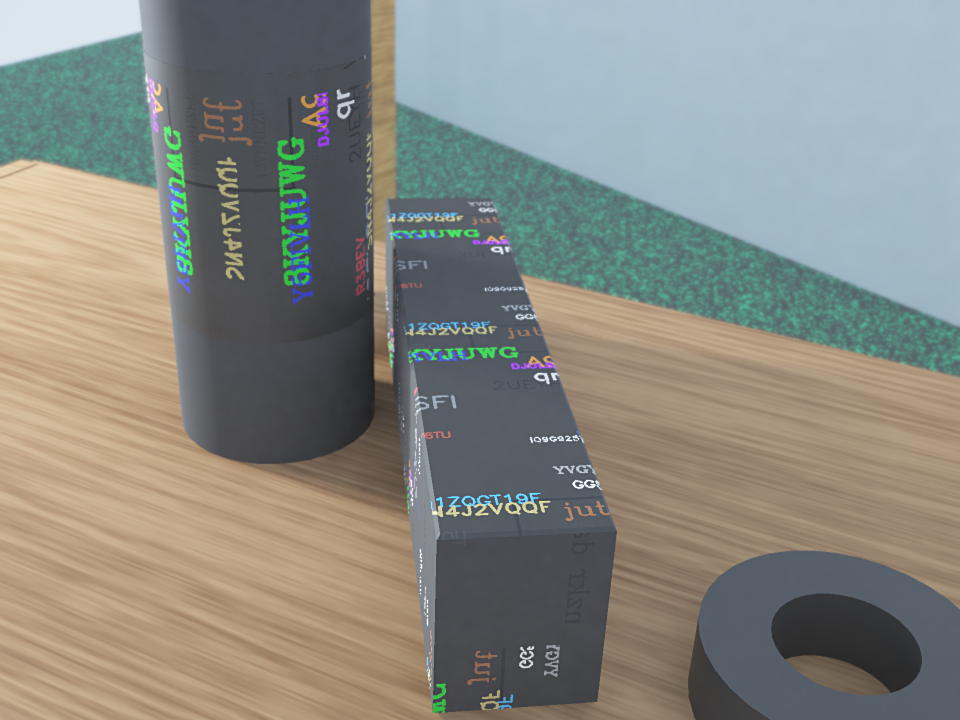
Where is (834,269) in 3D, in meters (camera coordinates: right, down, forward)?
(1.115, -0.285, 3.609)

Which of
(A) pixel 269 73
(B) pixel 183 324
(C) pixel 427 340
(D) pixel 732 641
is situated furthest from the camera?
(B) pixel 183 324

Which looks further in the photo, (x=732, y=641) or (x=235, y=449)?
(x=235, y=449)

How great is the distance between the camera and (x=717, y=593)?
26.4cm

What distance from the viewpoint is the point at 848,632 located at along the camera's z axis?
0.881ft

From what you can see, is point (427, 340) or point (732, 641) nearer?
point (732, 641)

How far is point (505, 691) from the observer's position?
0.252 metres

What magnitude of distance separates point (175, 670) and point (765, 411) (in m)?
0.204

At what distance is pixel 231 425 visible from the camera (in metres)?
0.332

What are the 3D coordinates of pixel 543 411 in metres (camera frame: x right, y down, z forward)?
(0.015, 0.012, 0.273)

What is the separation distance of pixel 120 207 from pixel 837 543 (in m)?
0.344

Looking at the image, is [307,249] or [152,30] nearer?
[152,30]

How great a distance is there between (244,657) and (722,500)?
0.142 meters

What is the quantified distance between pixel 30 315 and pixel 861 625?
302mm

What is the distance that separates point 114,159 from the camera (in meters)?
4.334

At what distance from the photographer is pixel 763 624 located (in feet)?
0.836

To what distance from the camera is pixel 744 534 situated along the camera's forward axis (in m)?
0.315

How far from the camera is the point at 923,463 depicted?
350mm

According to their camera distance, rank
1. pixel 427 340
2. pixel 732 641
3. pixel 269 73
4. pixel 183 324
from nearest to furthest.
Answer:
pixel 732 641, pixel 269 73, pixel 427 340, pixel 183 324

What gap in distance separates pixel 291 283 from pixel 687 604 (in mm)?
134

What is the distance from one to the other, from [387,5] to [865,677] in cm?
310.9

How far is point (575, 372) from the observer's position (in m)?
0.392

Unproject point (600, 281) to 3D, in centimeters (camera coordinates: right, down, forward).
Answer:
(37.0, -24.1, 352.2)
